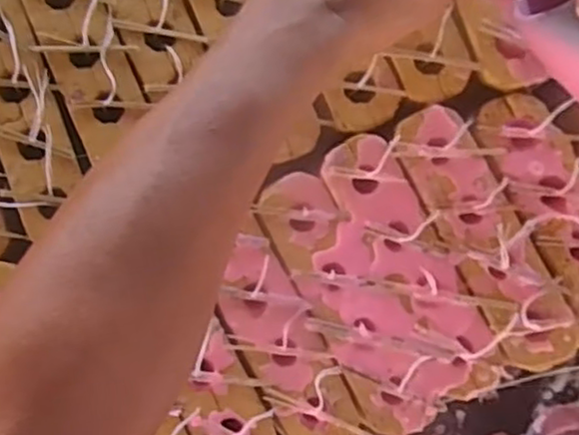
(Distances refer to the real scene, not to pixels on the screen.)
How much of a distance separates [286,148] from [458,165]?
10.1 cm

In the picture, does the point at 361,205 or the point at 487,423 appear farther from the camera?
the point at 487,423

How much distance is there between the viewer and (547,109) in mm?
447

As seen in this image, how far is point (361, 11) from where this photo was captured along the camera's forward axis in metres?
0.336

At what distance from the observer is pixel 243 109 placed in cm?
30.0

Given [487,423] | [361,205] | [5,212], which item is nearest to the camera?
[5,212]

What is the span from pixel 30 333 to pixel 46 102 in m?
0.197

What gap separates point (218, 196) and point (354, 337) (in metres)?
0.160

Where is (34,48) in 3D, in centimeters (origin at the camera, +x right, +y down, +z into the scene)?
(-15.1, -10.1, 38.6)

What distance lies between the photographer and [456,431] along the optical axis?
2.106 feet

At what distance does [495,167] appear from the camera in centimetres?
43.9

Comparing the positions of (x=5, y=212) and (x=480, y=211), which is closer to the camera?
(x=5, y=212)

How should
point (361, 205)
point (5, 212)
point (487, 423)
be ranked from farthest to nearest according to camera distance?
point (487, 423) > point (361, 205) > point (5, 212)

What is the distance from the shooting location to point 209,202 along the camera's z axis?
286 mm

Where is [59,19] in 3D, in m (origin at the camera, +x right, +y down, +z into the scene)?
(-0.138, -0.119, 0.392)

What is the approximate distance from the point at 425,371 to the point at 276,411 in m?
0.089

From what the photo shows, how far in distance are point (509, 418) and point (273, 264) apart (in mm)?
340

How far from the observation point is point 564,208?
444 mm

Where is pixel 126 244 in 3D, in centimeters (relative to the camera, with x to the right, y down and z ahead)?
(-6.3, 1.1, 25.7)

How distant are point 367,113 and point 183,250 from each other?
0.193 m

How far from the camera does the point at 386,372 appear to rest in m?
0.415

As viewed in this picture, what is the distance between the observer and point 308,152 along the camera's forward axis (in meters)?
0.425
